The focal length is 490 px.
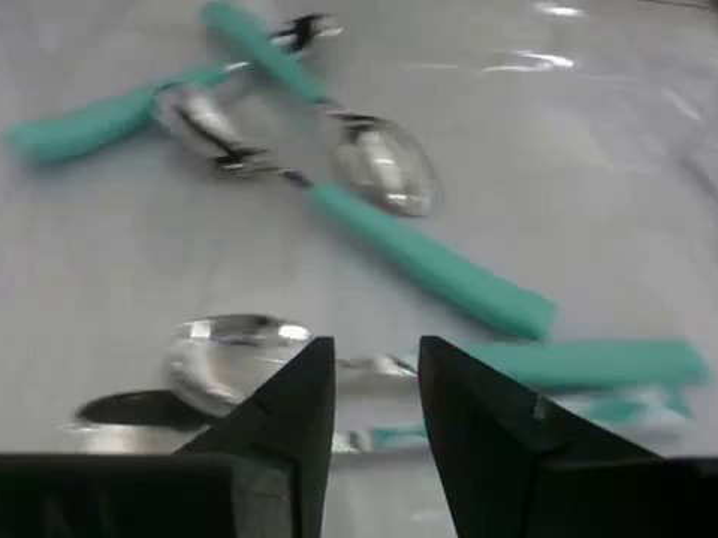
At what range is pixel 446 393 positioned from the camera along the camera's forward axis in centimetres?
8.7

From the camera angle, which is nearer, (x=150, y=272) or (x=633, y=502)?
(x=633, y=502)

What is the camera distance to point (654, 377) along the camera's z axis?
0.593ft

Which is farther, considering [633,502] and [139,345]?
[139,345]

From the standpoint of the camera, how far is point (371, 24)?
340 millimetres

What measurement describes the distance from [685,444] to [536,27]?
0.334m

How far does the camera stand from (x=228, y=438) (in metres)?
0.060

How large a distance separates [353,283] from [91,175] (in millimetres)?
121

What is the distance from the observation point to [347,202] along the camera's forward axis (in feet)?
0.666

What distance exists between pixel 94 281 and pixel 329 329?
87 millimetres

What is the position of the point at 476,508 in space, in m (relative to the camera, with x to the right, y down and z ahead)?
(0.018, 0.037, 0.076)

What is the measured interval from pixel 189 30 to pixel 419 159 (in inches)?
6.58

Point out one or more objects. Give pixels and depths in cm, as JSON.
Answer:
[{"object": "bowl", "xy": [240, 356], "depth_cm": 14.0}, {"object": "teal handle", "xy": [596, 366], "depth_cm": 17.8}]

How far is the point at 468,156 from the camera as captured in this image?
0.264m

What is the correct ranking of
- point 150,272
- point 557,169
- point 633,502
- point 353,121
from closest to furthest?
point 633,502, point 150,272, point 353,121, point 557,169

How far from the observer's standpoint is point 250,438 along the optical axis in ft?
0.198

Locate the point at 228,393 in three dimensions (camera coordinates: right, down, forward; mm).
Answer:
(-36, 34, 131)

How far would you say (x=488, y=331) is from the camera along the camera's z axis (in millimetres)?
190
